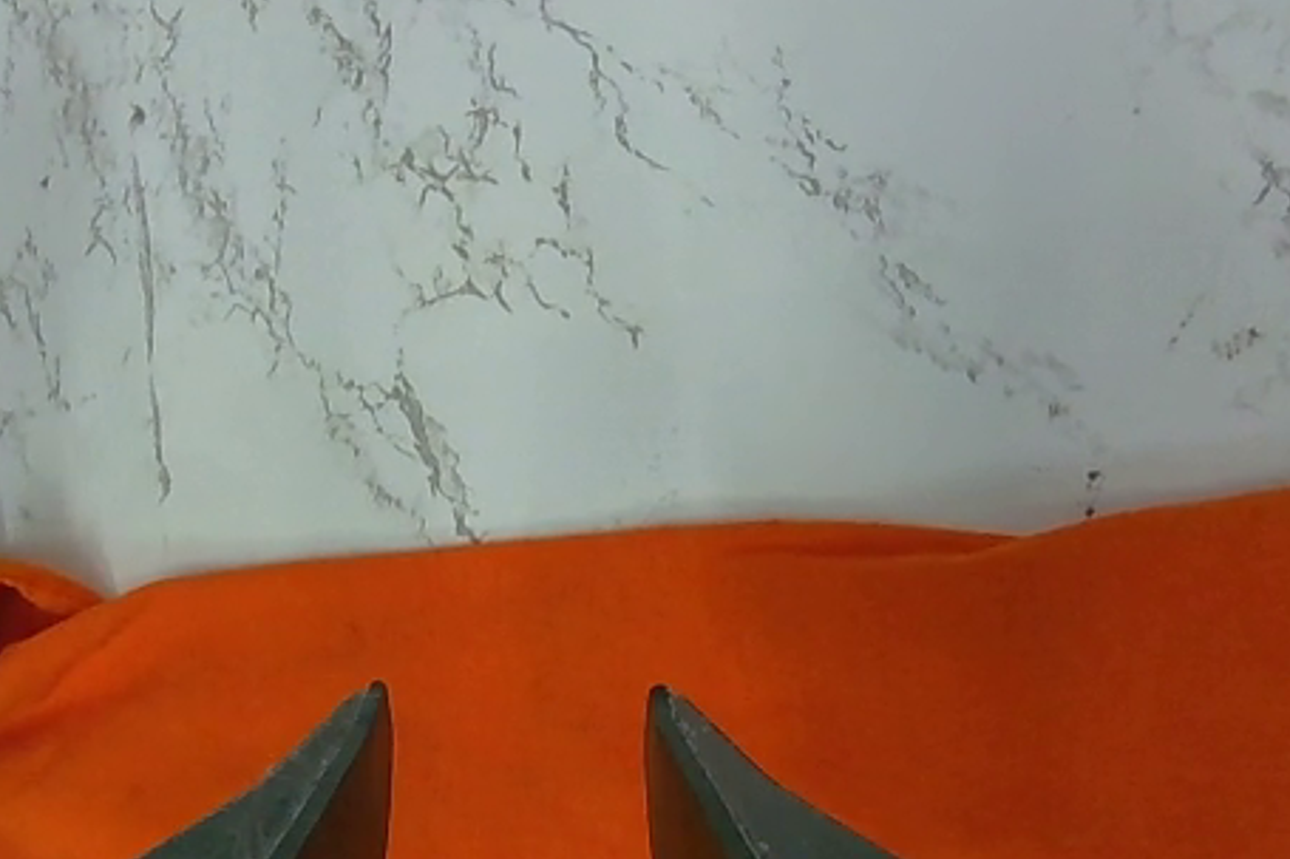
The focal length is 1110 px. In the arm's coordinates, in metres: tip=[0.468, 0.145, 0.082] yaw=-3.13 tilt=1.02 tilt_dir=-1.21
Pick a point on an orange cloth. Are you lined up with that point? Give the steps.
Orange cloth: pixel (1112, 718)
Where the gripper would land if lowered vertically: (688, 696)
Error right in the image: about 0.070 m
Error up in the image: about -0.002 m
Image right, in the arm's axes = (cos(yaw), sin(yaw)) = (cos(-3.13), sin(-3.13)) = (-1.000, -0.012)
Image up, in the arm's axes = (-sin(yaw), cos(yaw)) = (0.012, -1.000)
Move = error right * image right + error up * image up = 0.070 * (-1.000, -0.012) + (-0.002) * (0.012, -1.000) = (-0.070, 0.001) m
New position = tip + move = (0.468, 0.145) + (-0.070, 0.001) = (0.398, 0.146) m
Distance to move = sqrt((-0.070)^2 + 0.001^2) = 0.070 m
Lined up (within 0.02 m)? 0.070 >= 0.02, so no
